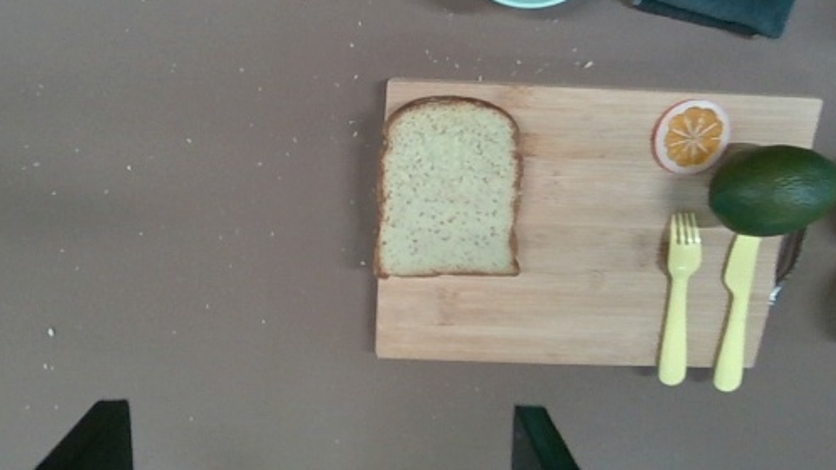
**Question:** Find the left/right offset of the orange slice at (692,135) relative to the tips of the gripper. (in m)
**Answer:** Right 0.257 m

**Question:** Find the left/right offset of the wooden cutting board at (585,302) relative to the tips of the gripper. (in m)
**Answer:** Right 0.193 m

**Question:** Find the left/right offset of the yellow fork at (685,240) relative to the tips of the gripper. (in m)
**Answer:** Right 0.263 m

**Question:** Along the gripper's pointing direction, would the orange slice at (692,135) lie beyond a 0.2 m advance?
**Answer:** Yes

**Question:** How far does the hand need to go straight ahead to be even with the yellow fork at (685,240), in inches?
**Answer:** 13.5 in

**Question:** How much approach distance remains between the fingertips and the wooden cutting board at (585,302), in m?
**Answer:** 0.366 m

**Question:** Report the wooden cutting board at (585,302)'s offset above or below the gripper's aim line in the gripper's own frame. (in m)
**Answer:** Down 0.082 m

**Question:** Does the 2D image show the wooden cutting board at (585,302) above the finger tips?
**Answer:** Yes

